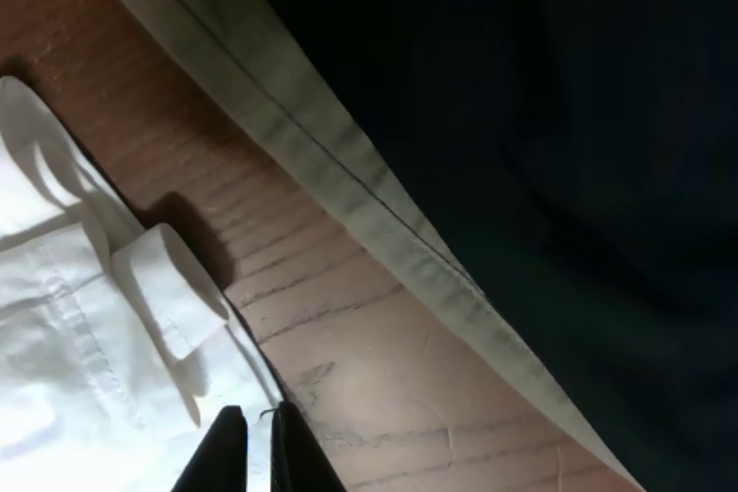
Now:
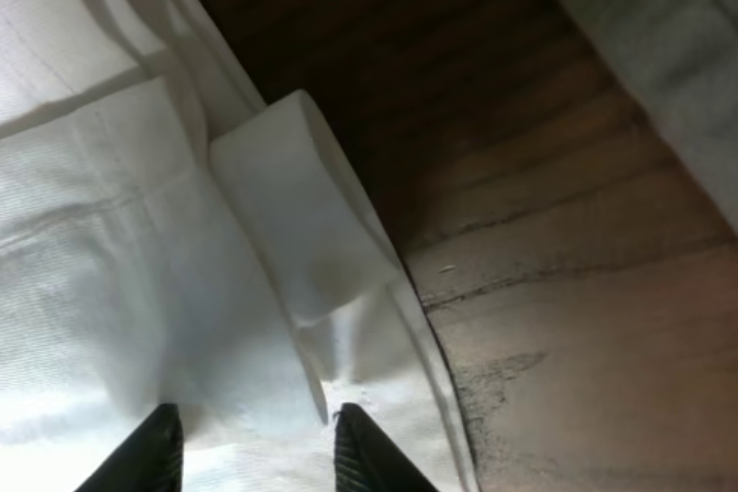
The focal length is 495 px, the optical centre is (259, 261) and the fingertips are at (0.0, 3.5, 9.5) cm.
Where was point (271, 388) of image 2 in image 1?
[161, 408]
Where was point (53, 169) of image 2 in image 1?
[14, 278]
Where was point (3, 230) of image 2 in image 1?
out of view
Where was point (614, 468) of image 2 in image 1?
[388, 433]
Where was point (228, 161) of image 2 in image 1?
[122, 266]
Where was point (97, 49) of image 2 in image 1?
[38, 204]
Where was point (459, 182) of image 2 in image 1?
[261, 266]
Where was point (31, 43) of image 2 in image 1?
out of view
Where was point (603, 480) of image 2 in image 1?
[384, 443]
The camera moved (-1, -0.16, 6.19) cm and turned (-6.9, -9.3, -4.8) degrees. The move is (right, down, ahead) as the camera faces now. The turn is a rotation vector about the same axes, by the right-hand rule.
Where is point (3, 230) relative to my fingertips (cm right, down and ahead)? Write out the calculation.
Match in image 1: out of view, so can't triangulate
Estimated depth: about 9.6 cm
Right of the camera = (x - centre x) * depth / focal length = (3 - 259) * 9.6 / 495 = -5.0 cm
Down from the camera = (y - centre y) * depth / focal length = (230 - 261) * 9.6 / 495 = -0.6 cm
From the fingertips = (right, down, depth) - fingertips = (-5.0, -0.6, 9.6) - (0.0, 3.5, 9.5) = (-5.0, -4.1, 0.1) cm
Would the fingertips close on that exact spot? no
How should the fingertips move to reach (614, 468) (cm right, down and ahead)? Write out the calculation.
Match in image 1: (388, 433)
Lens distortion: small
Without the rotation = (388, 433) rotated by (6.9, 9.3, 4.8) degrees = (459, 390)
Parallax in x = 459 - 614 = -155 px
Pixels from centre = 459 - 259 = 200 px
Depth = (focal length * move right - pixels from centre * move ahead) / parallax = (495 * (-1) - 200 * 6.19) / (-155) = (-495 - 1238) / (-155) = -1733 / (-155) = 11.2 cm
Right of the camera = (x - centre x) * depth / focal length = (614 - 259) * 11.2 / 495 = 8.0 cm
Down from the camera = (y - centre y) * depth / focal length = (468 - 261) * 11.2 / 495 = 4.7 cm
From the fingertips = (right, down, depth) - fingertips = (8.0, 4.7, 11.2) - (0.0, 3.5, 9.5) = (8.0, 1.2, 1.7) cm
Would the fingertips close on that exact spot? no
